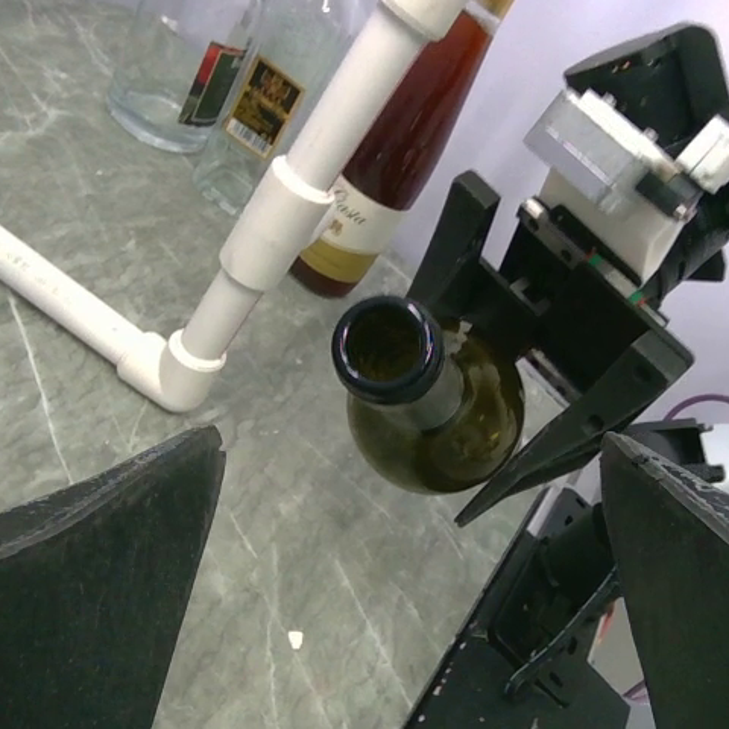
1. Can you tell me the distance from the gripper's fingers to the bottle at (435,386), in metres? Just the number.
0.03
